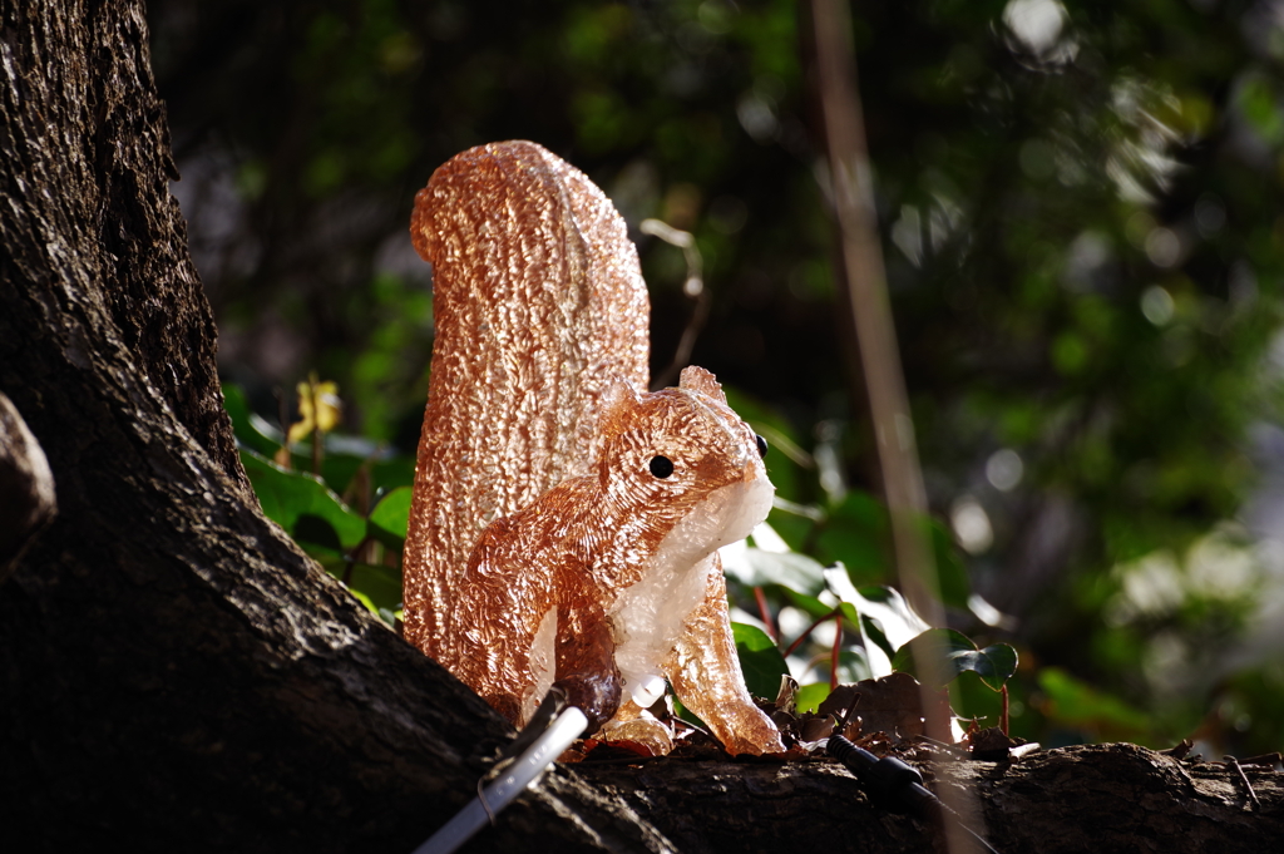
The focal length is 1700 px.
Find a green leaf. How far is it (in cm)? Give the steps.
Position in the image: (957, 657)
Opposite edges: (897, 651), (1016, 664)
Size in pixels = sqrt((1016 - 897)^2 + (664 - 651)^2) = 120 px
Actual size: about 5.5 cm
Distance = focal length * actual size / size in pixels = 1700 * 5.5 / 120 = 77.9 cm
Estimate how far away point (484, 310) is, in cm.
70.0
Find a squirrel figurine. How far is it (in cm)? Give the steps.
Position in the image: (568, 465)
Opposite edges: (490, 147), (645, 743)
Size in pixels = sqrt((645 - 490)^2 + (743 - 147)^2) = 616 px
Actual size: about 24.5 cm
Distance = focal length * actual size / size in pixels = 1700 * 24.5 / 616 = 67.6 cm
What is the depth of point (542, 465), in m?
0.695
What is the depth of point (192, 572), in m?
0.565
